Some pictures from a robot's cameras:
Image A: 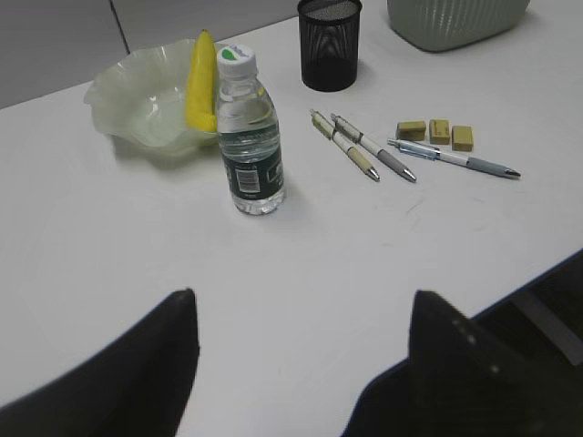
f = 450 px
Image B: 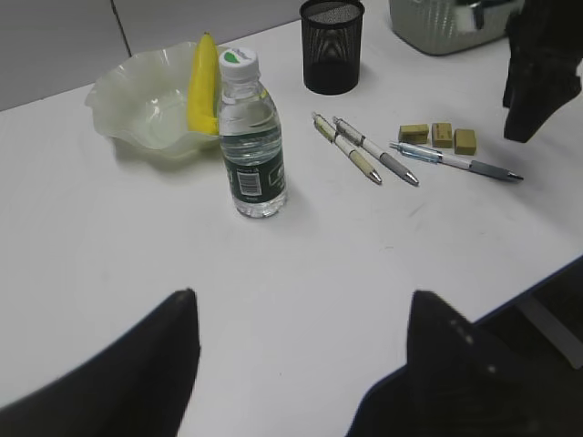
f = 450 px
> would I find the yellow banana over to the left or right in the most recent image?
left
